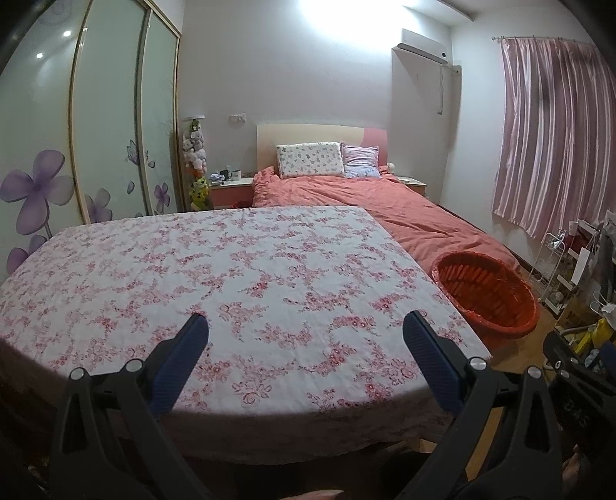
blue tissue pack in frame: False
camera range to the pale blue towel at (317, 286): No pale blue towel visible
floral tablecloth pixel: (231, 277)
